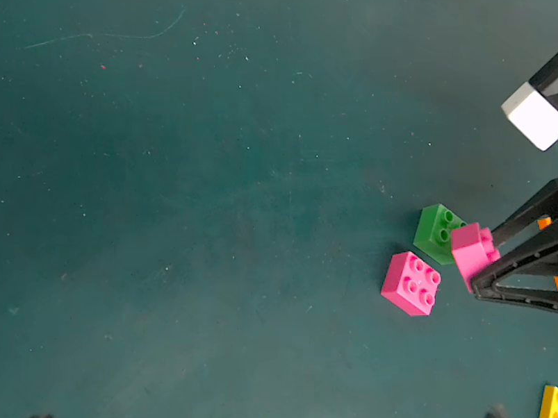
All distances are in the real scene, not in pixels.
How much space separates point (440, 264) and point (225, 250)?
0.572 feet

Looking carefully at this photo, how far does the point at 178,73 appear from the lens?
0.994 ft

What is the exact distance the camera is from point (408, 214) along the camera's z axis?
0.364 m

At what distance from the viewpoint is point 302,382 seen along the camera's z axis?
0.297 meters

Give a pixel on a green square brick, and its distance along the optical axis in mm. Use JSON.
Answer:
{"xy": [438, 230], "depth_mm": 353}

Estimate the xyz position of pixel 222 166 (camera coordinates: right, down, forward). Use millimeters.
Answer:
(-37, -27, 303)

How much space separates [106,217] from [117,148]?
0.131 feet

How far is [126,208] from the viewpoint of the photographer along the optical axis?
27.2 cm

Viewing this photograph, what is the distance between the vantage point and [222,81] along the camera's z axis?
31.6 cm

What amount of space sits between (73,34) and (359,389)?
0.278 m

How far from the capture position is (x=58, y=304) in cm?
24.7

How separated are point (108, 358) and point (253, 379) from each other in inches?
3.32

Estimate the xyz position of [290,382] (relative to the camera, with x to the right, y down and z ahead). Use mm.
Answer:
(7, 99, 294)

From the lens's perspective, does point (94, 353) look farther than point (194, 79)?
No

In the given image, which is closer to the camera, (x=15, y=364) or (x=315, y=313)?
(x=15, y=364)

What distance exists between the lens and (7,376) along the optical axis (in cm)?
23.1

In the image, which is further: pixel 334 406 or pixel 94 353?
pixel 334 406

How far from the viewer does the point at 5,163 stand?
24.9cm

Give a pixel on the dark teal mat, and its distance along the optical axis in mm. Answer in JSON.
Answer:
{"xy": [118, 141], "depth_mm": 277}
